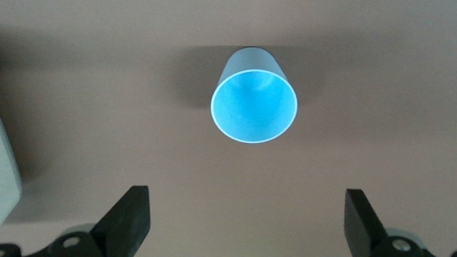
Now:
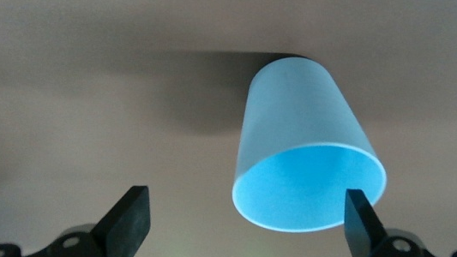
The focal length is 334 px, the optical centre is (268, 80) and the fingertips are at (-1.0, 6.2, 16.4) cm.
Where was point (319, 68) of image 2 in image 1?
[268, 55]
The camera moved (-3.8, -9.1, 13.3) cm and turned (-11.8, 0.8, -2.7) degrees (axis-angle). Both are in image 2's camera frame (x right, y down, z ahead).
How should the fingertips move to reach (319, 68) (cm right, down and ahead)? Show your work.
Match in image 1: (268, 55)
Lens distortion: small
Without the rotation = (268, 55) rotated by (11.8, -0.8, 2.7) degrees = (266, -16)
Shift in y = -16 - 68 = -84 px
Pixels from centre = -16 - 80 = -96 px
Depth = (focal length * move down - pixels from centre * move ahead) / shift = (334 * (-9.1) - (-96) * 13.3) / (-84) = (-3039.4 - (-1276.8)) / (-84) = -1762.6 / (-84) = 21.0 cm
Right of the camera = (x - centre x) * depth / focal length = (319 - 268) * 21.0 / 334 = 3.2 cm
Down from the camera = (y - centre y) * depth / focal length = (68 - 80) * 21.0 / 334 = -0.8 cm
Offset = (right, down, depth) - fingertips = (3.2, -0.8, 21.0) - (-1.0, 6.2, 16.4) = (4.2, -7.0, 4.6) cm
Is that point where the fingertips would close? no
